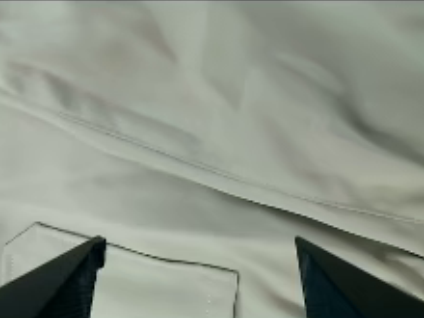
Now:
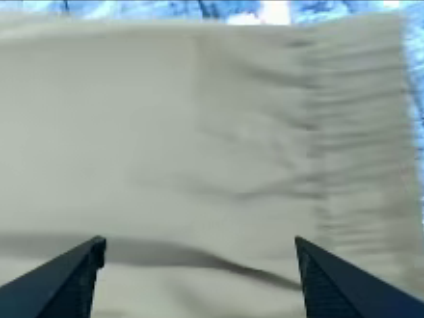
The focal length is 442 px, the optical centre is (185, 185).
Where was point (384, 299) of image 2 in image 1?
on the gripper
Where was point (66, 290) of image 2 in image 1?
on the gripper
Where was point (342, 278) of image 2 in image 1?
on the gripper
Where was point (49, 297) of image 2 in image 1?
on the gripper
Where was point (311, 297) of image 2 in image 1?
on the gripper
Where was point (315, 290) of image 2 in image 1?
on the gripper
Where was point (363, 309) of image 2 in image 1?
on the gripper
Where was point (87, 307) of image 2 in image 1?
on the gripper
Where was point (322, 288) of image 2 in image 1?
on the gripper
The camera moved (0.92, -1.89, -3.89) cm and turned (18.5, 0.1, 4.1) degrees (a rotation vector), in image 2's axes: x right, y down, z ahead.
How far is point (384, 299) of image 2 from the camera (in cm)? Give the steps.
Same point in image 1: it moves with the camera, so can't triangulate
Depth by eye ≈ 13.4 cm
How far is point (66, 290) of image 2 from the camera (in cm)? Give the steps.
Same point in image 1: it moves with the camera, so can't triangulate
Depth by eye ≈ 15.1 cm
